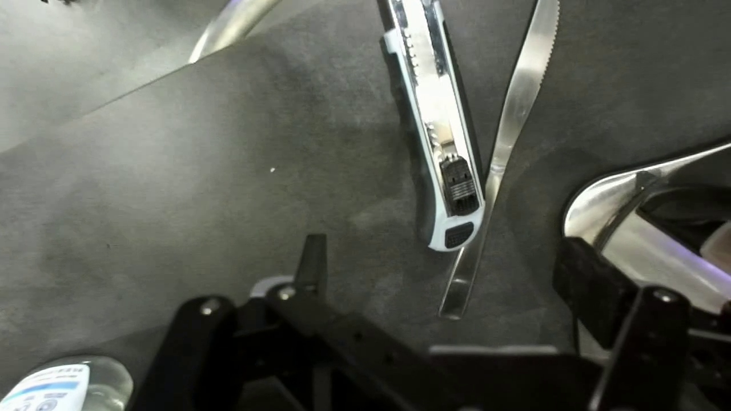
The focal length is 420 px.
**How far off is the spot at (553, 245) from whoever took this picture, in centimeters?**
29.5cm

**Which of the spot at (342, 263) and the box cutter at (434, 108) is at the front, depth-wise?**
The box cutter at (434, 108)

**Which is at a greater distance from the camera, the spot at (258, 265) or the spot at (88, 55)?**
The spot at (258, 265)

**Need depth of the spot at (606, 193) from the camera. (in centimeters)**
27.1cm

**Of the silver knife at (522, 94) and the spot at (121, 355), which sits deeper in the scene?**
The spot at (121, 355)

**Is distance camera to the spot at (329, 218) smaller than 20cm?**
No

